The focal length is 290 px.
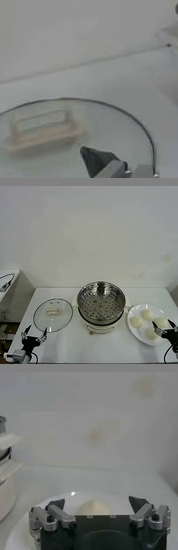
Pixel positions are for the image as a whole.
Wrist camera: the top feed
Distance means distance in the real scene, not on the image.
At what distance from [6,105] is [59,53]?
0.18 m

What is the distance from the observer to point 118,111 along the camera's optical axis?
0.49m

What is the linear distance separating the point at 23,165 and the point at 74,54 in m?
0.32

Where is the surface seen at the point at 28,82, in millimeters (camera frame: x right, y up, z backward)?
(-132, 14, -625)

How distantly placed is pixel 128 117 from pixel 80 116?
0.07 meters

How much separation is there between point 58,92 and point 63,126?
0.17m

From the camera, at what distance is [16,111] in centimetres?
51.6

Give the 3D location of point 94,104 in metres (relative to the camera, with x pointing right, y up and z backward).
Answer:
(0.007, -0.026, -0.516)

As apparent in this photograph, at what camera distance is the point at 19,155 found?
1.354ft

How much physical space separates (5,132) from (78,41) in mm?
277

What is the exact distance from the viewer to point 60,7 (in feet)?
1.99

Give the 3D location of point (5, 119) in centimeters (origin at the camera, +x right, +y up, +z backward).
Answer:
(-14.4, -5.4, -49.6)

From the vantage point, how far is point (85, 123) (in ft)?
1.54

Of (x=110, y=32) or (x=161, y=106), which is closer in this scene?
(x=161, y=106)

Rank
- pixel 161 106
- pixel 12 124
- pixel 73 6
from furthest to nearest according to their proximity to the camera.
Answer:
pixel 73 6 > pixel 161 106 > pixel 12 124

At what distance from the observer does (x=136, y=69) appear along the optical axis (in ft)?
2.03

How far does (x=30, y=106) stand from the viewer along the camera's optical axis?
53.1cm

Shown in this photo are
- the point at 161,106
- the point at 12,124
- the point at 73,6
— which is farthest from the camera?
the point at 73,6

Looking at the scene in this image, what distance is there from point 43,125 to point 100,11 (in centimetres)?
32.7

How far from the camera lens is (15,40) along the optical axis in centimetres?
60.9

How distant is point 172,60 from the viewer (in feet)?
2.07
